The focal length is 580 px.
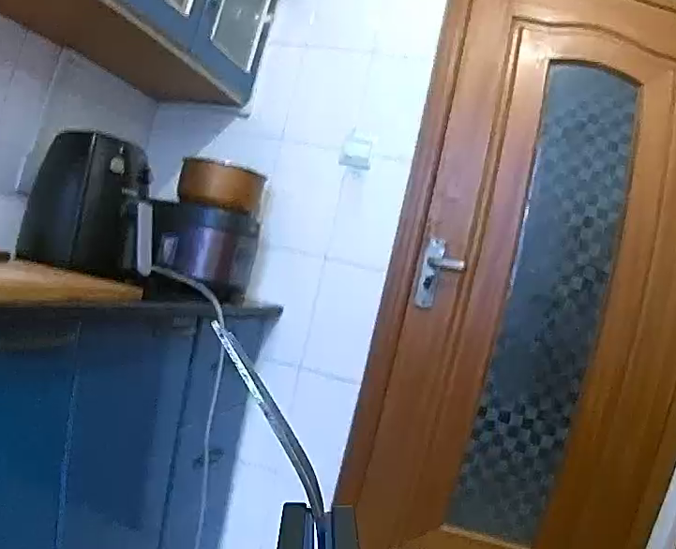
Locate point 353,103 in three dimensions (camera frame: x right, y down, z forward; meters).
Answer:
(0.041, -0.466, 1.524)

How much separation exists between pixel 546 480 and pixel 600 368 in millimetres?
318

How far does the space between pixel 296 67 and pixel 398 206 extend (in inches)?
19.65

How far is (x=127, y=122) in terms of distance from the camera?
153.0 cm

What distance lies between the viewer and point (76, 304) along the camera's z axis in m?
0.730

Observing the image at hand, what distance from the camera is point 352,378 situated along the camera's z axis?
1.479m

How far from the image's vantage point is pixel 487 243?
1420 millimetres

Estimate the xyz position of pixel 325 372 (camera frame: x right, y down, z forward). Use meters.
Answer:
(-0.032, 0.255, 1.495)

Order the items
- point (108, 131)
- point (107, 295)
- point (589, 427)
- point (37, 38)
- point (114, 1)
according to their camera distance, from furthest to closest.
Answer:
point (108, 131)
point (589, 427)
point (37, 38)
point (114, 1)
point (107, 295)

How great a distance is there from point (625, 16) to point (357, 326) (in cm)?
116.1

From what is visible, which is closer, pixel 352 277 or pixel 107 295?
pixel 107 295

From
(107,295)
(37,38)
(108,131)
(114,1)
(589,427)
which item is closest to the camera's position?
(107,295)

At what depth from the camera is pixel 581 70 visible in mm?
1394

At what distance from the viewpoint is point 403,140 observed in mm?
1487

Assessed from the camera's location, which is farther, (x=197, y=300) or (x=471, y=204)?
(x=471, y=204)

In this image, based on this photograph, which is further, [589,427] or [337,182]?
[337,182]

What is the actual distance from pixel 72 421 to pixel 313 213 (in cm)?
89.7

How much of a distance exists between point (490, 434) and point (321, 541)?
1384 mm

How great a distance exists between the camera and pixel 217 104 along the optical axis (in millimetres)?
1593

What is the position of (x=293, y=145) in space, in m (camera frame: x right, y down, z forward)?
(-0.117, -0.353, 1.552)

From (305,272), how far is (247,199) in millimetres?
254

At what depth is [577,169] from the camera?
1384mm

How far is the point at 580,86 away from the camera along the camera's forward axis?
1.393 meters
